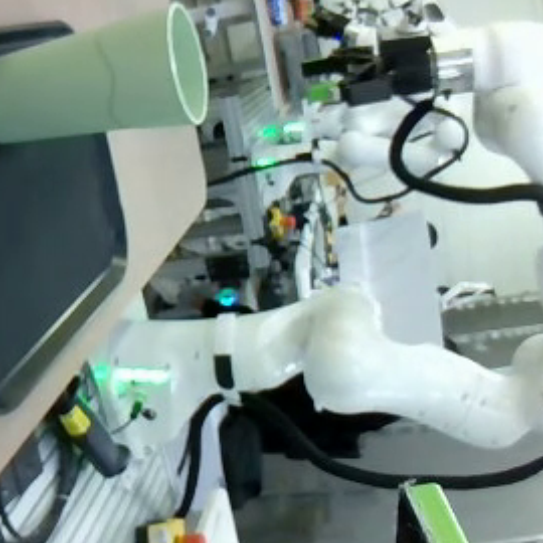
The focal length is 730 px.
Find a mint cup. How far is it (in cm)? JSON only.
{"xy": [133, 73], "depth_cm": 47.5}
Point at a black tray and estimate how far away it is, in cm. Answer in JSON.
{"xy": [13, 228], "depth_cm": 56.3}
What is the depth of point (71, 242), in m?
0.660
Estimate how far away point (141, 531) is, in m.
1.098
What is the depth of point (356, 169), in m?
2.426
